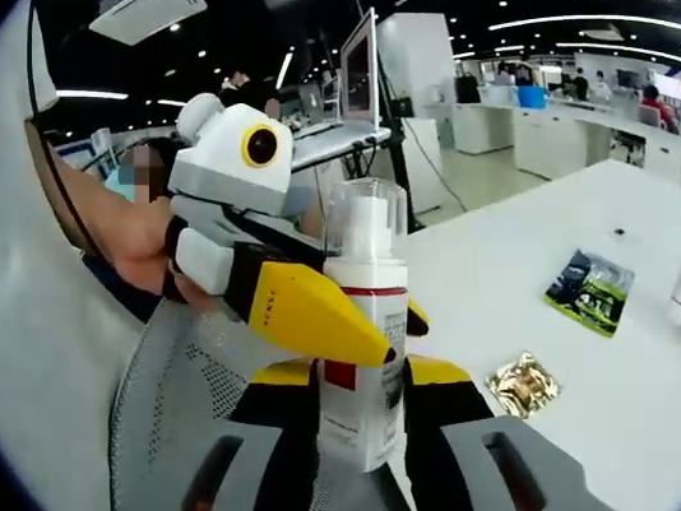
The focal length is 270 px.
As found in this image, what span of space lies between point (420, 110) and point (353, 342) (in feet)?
15.75

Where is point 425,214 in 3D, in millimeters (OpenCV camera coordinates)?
(690, -331, 2107)

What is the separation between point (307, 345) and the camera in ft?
0.26

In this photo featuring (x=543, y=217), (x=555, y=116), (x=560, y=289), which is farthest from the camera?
(x=555, y=116)

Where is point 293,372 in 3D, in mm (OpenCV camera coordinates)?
(-18, 43, 92)

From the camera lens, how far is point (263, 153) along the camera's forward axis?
151 mm

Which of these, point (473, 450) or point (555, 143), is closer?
point (473, 450)

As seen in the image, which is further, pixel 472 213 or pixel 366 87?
pixel 472 213

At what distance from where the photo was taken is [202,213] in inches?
4.79

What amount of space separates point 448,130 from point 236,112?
14.270ft

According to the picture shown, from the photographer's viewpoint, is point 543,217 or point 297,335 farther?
point 543,217

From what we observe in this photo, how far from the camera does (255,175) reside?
0.15 m

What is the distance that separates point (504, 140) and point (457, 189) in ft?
5.52

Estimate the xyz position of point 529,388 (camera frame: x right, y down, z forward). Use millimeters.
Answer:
(179, 133, 190)

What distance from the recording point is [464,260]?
1.260ft

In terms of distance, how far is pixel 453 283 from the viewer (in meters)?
0.35

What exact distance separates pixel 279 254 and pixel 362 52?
498 millimetres

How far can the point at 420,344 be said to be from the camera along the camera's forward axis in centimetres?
28.5

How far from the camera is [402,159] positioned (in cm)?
64.7

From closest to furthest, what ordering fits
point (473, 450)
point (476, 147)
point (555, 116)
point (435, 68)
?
1. point (473, 450)
2. point (555, 116)
3. point (476, 147)
4. point (435, 68)

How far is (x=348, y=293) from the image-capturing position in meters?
0.09

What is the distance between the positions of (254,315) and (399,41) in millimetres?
4999

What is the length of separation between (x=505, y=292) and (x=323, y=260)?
0.28 meters
